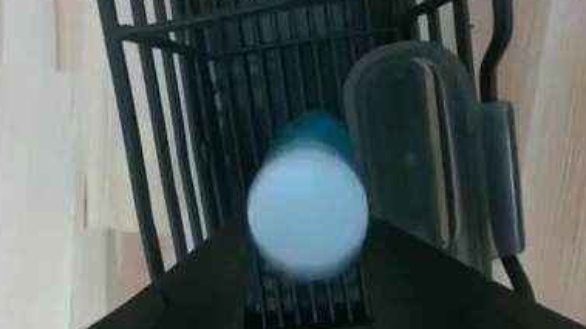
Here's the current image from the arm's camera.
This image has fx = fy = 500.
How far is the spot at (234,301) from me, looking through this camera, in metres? 0.083 m.
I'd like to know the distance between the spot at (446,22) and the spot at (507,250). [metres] 0.108 m.
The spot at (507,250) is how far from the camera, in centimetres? 10.7 cm.
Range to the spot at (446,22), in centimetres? 18.8 cm.
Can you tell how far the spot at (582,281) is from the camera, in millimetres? 205 mm.
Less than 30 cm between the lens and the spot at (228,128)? Yes.
